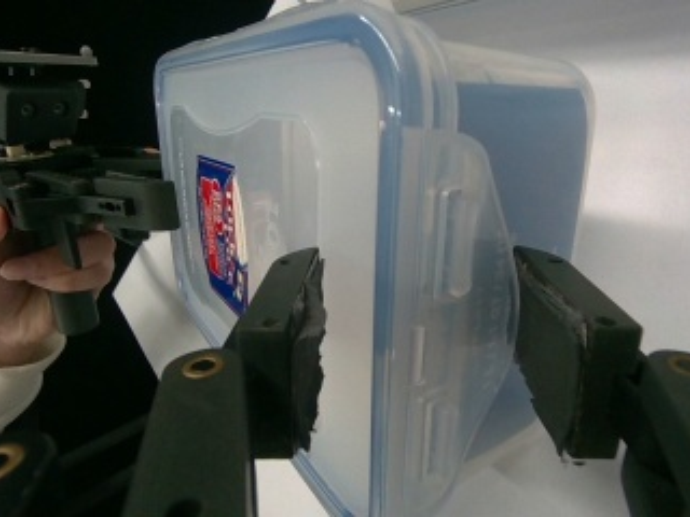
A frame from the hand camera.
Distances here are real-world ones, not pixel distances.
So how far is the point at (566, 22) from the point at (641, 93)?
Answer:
2.4 inches
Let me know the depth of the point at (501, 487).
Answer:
5.8 inches
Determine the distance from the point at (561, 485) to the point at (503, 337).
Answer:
2.9 inches
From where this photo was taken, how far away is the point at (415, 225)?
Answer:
3.0 inches
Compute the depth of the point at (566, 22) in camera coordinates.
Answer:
7.9 inches
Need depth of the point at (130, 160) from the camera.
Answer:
10.8 inches
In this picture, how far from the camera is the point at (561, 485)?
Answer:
5.3 inches
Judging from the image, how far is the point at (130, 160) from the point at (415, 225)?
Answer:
9.6 inches
